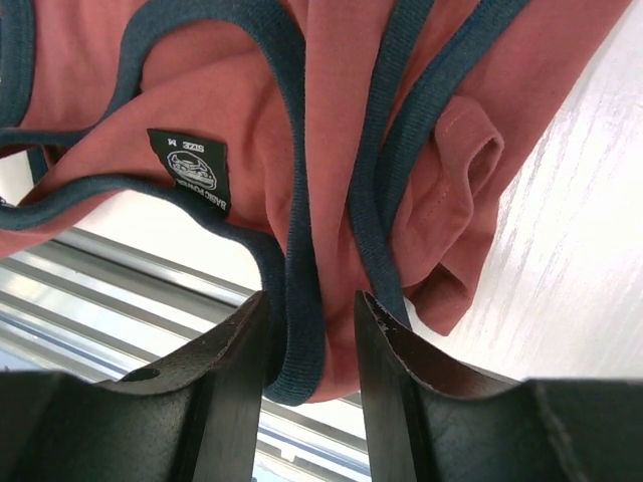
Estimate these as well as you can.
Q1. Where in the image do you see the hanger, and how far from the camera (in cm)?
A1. This photo doesn't show any hanger.

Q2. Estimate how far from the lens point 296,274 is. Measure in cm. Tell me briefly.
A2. 15.7 cm, roughly.

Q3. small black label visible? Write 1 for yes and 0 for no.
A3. 1

